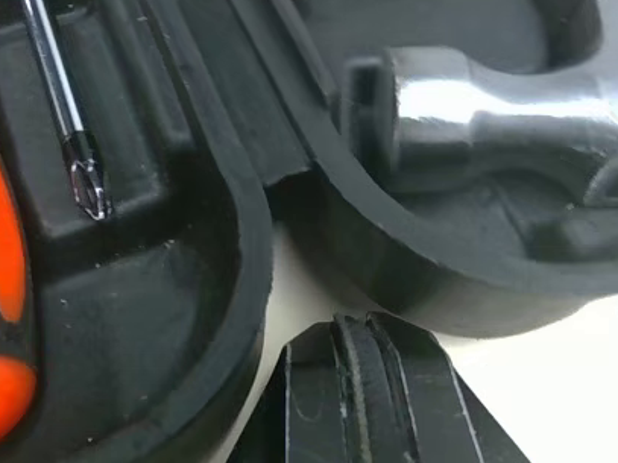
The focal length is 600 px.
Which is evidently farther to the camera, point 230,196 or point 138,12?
point 138,12

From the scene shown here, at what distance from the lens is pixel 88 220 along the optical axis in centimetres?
9.5

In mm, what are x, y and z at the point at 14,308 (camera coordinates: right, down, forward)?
(-42, 11, 83)

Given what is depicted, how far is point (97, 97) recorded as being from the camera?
0.352ft

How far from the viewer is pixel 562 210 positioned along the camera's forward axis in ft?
0.321

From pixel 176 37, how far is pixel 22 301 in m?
0.051

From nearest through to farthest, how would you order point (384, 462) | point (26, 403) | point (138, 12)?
1. point (384, 462)
2. point (26, 403)
3. point (138, 12)

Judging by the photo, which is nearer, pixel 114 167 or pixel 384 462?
pixel 384 462

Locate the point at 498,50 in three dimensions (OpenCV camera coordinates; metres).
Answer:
(0.037, -0.035, 0.116)

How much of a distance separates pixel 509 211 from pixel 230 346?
5.7 centimetres

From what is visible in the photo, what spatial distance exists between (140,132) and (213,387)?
0.187ft

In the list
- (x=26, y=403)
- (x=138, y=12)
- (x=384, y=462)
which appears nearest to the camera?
(x=384, y=462)

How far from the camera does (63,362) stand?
0.093 meters

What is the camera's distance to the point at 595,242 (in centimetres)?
9.1

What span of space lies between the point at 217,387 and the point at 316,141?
4.1cm

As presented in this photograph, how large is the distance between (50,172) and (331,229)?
1.86 inches

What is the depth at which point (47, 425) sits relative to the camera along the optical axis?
3.43 inches

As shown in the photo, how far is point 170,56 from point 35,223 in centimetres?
3.6

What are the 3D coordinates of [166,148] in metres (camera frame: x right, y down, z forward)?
(-0.023, -0.013, 0.096)

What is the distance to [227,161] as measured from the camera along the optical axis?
0.280ft

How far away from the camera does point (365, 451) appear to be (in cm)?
6.2

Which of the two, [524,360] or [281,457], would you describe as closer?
[281,457]

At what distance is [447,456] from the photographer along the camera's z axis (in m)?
0.060
